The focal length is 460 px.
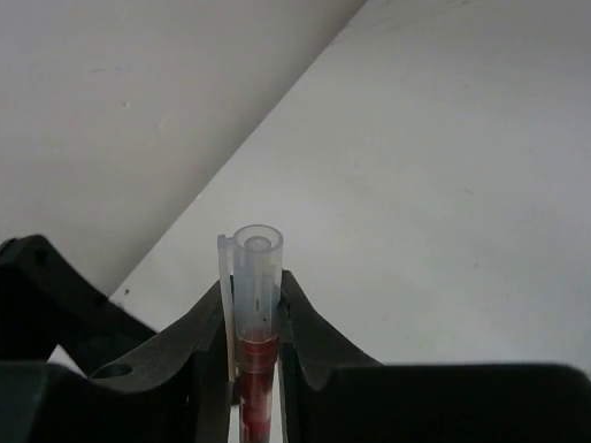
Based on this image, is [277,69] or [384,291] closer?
[384,291]

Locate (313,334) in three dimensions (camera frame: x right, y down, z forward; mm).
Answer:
(3, 23, 92)

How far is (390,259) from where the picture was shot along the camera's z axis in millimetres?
451

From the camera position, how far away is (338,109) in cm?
63.7

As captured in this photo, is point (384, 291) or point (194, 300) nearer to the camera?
point (384, 291)

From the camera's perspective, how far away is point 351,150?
574 mm

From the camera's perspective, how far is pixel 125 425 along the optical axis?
45 mm

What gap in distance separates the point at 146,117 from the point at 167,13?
0.508 feet

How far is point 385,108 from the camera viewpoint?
0.578m

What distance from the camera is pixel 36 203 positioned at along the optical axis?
655 mm

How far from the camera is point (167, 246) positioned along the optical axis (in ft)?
2.325

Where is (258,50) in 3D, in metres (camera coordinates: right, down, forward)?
(-0.062, -0.280, 0.739)

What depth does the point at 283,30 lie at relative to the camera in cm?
74.8

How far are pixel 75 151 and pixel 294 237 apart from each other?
36.4cm

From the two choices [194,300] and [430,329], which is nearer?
[430,329]

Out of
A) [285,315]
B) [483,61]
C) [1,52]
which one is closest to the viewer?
[285,315]

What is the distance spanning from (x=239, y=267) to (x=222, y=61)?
66.8 centimetres

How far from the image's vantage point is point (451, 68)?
549 mm

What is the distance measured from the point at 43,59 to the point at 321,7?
1.455 ft

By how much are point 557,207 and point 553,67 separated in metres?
0.167

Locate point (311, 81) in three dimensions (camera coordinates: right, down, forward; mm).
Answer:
(24, -222, 722)

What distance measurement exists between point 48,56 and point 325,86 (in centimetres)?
39.1

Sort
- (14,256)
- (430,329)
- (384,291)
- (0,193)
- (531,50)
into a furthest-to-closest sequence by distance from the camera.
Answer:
(0,193) > (531,50) > (384,291) > (430,329) > (14,256)
